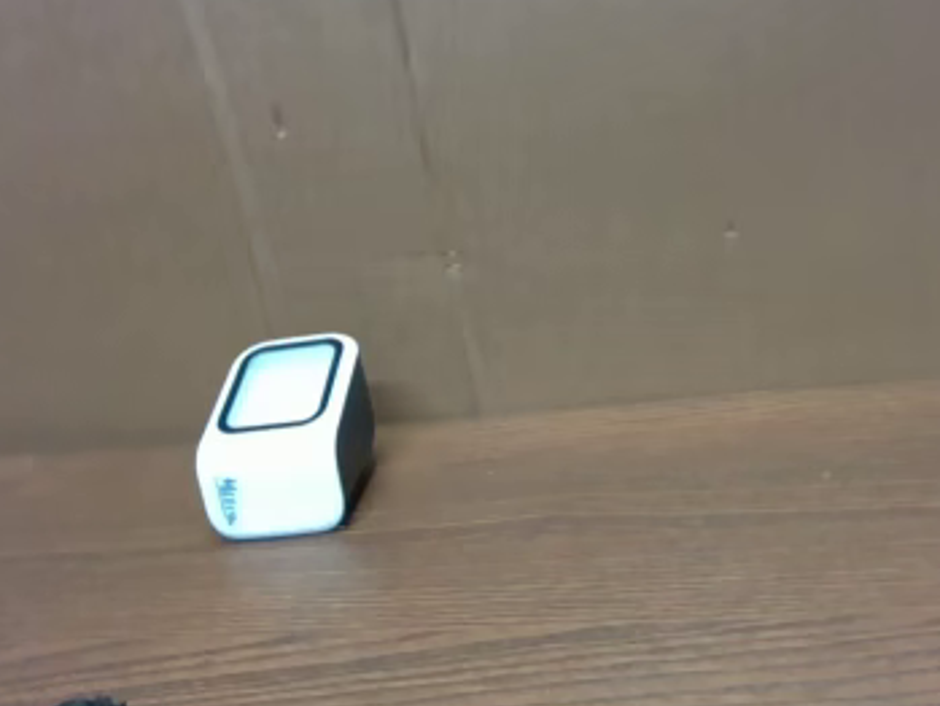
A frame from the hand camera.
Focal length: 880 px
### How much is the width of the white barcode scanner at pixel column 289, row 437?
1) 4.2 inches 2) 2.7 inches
1) 4.2 inches

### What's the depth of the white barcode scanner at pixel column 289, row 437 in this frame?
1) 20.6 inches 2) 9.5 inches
1) 20.6 inches

